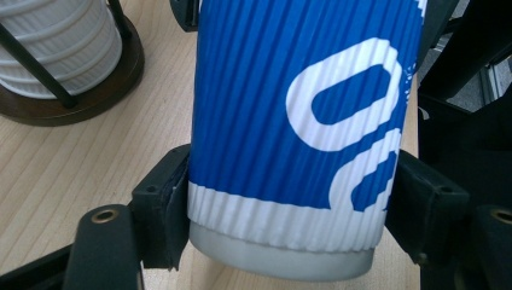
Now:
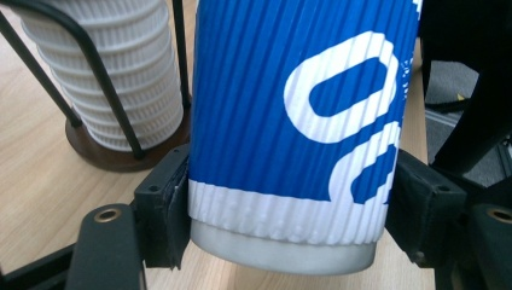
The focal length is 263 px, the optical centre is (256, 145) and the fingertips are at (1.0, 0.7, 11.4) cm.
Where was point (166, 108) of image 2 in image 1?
[94, 37]
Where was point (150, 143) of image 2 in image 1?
[80, 86]
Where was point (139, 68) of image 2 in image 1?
out of view
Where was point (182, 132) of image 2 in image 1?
[124, 69]
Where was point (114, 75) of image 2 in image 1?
out of view
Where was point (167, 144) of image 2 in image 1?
[105, 86]
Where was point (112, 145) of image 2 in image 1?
[30, 92]
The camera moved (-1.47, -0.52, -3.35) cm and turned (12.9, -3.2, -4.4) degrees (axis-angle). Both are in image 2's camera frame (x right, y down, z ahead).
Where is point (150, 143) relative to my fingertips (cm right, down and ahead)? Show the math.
Match in image 1: (80, 86)
Lens distortion: small
With the camera's turn undone = (80, 86) rotated by (-12.9, 3.2, 4.4) degrees = (108, 135)
Parallax in x = 108 - 150 = -42 px
Pixels from centre = 108 - 256 = -148 px
Depth = (focal length * move right - pixels from centre * move ahead) / parallax = (263 * (-1.47) - (-148) * (-3.35)) / (-42) = (-386.61 - 495.8) / (-42) = -882.41 / (-42) = 21.0 cm
Right of the camera = (x - centre x) * depth / focal length = (150 - 256) * 21.0 / 263 = -8.5 cm
Down from the camera = (y - centre y) * depth / focal length = (143 - 145) * 21.0 / 263 = -0.2 cm
Offset = (right, down, depth) - fingertips = (-8.5, -0.2, 21.0) - (1.0, 0.7, 11.4) = (-9.5, -0.9, 9.6) cm
Between the fingers? no
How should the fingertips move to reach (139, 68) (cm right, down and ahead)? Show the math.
Match in image 1: out of view, so can't triangulate
Depth ~ 15.5 cm
Right of the camera = (x - centre x) * depth / focal length = (139 - 256) * 15.5 / 263 = -6.9 cm
Down from the camera = (y - centre y) * depth / focal length = (68 - 145) * 15.5 / 263 = -4.5 cm
Offset = (right, down, depth) - fingertips = (-6.9, -4.5, 15.5) - (1.0, 0.7, 11.4) = (-7.9, -5.2, 4.1) cm
Between the fingers? no
